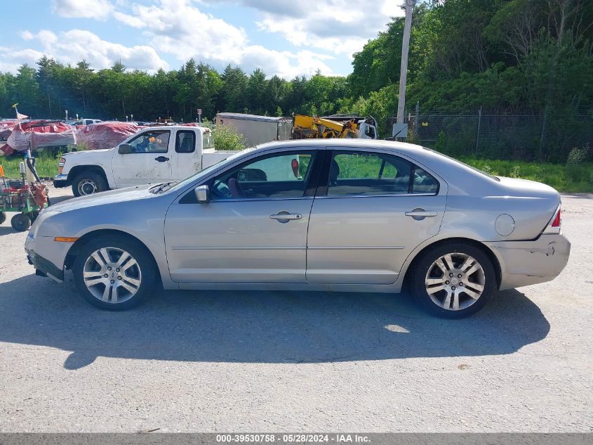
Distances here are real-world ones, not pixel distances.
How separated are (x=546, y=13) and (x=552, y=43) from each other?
4.06m

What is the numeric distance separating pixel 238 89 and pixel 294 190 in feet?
248

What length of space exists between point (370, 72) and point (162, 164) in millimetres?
57004

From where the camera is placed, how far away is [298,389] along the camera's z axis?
3.48 m

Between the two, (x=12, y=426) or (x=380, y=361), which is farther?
(x=380, y=361)

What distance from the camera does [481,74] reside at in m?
28.3

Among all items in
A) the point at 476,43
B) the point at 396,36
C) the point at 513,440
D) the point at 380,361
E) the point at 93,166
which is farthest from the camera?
the point at 396,36

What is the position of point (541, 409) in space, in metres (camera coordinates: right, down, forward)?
(1.59, 1.22, 3.27)

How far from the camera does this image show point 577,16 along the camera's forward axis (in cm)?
2666

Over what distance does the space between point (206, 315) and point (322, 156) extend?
189 centimetres

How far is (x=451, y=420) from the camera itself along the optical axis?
10.3 ft

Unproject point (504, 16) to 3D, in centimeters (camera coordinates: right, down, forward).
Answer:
(1153, -1137, 2775)

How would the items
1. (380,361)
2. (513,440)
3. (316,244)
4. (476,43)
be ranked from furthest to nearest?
(476,43)
(316,244)
(380,361)
(513,440)

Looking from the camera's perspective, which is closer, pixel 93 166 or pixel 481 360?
pixel 481 360

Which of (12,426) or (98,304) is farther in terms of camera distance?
(98,304)

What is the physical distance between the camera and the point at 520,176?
17.8 meters

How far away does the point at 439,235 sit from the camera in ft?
15.0

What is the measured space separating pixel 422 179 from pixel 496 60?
32.6m

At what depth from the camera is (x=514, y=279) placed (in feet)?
15.2

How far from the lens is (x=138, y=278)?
484 cm

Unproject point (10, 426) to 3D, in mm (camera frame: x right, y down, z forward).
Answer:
(-1726, 1230, 3033)

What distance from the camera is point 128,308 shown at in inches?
192

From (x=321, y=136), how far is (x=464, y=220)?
67.5 ft
